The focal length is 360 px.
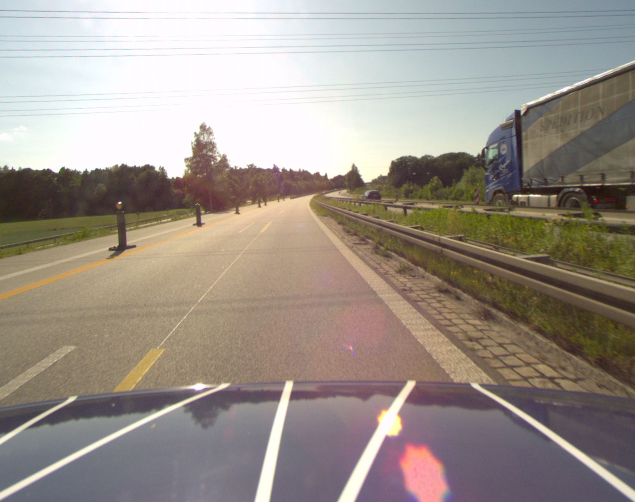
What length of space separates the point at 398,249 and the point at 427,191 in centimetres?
4386

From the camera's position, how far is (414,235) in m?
8.20

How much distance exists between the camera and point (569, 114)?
10.4 m

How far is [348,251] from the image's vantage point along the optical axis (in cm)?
1064

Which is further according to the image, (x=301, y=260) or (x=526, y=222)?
(x=301, y=260)

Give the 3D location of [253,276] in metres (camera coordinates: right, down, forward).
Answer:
(-1.39, 0.50, 7.58)

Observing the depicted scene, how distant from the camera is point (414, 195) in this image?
57.3 meters

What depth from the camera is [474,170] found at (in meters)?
46.9

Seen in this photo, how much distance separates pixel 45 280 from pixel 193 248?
15.2ft

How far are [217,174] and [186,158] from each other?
5.33 m

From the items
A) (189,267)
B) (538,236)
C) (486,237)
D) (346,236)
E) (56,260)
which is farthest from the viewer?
(346,236)

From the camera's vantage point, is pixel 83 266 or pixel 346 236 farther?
pixel 346 236

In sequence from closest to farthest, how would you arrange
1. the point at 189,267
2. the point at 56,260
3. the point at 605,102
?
1. the point at 189,267
2. the point at 605,102
3. the point at 56,260

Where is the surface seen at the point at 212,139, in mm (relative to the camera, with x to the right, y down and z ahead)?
(-14649, -15324, 46759)

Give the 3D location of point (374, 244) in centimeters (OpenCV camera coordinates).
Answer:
(159, -25, 1070)

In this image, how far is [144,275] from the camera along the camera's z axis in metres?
7.82

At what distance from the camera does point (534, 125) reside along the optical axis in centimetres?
1203

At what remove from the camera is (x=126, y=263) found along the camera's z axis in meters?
9.46

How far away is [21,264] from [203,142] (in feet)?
129

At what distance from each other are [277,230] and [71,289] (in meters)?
10.8

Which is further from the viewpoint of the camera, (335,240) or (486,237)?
(335,240)

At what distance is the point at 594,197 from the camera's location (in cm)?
1057

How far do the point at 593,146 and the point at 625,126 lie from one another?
40.1 inches
